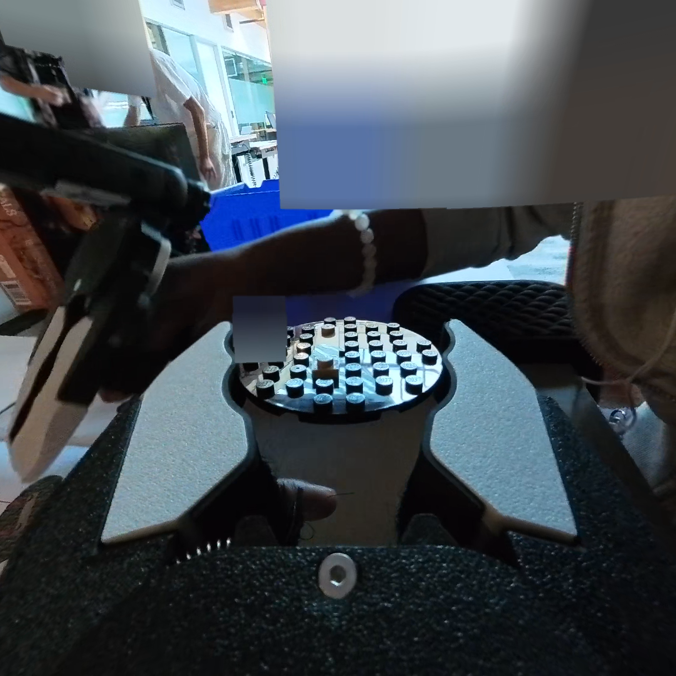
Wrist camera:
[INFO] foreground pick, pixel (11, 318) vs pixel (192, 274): pixel (192, 274)
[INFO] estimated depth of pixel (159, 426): 80 mm
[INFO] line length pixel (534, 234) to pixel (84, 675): 342 mm
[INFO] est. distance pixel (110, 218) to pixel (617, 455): 315 mm
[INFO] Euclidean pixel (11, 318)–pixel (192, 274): 387 mm
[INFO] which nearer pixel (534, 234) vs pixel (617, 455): pixel (617, 455)
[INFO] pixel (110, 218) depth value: 187 mm
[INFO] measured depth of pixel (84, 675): 40 mm
